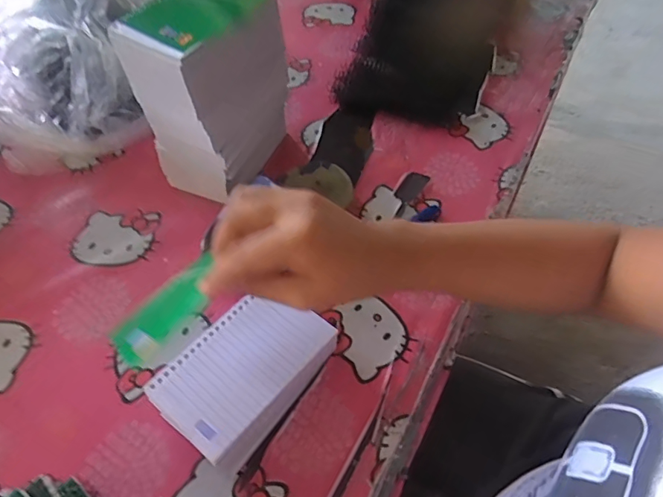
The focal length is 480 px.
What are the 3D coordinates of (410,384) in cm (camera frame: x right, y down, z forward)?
(6.6, 11.3, 39.4)

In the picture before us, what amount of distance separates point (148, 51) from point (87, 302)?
23.1cm

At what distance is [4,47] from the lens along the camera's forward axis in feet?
1.861

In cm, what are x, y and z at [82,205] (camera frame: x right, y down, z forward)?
(-26.7, -4.6, 52.2)

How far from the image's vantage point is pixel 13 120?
54.1cm

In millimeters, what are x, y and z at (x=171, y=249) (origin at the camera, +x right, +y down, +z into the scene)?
(-161, 2, 486)

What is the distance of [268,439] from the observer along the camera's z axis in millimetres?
375

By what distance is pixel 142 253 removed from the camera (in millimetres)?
483

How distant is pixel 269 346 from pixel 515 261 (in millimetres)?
198

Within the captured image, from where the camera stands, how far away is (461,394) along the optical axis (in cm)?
52.5

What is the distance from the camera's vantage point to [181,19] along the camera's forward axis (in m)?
0.448

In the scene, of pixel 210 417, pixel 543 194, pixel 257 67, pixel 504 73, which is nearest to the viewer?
pixel 210 417

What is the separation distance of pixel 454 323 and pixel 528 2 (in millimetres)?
584

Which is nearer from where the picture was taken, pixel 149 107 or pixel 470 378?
pixel 149 107

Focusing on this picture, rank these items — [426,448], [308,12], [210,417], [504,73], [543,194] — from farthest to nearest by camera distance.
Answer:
1. [543,194]
2. [308,12]
3. [504,73]
4. [426,448]
5. [210,417]

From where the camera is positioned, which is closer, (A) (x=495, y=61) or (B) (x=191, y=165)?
(B) (x=191, y=165)

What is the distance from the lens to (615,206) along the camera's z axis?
1665mm

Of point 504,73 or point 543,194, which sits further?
point 543,194

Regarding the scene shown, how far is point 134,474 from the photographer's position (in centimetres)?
36.1

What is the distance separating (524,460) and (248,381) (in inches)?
12.17

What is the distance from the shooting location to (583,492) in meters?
0.218

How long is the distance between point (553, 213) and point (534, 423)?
136.4cm

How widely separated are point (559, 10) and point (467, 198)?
0.439m
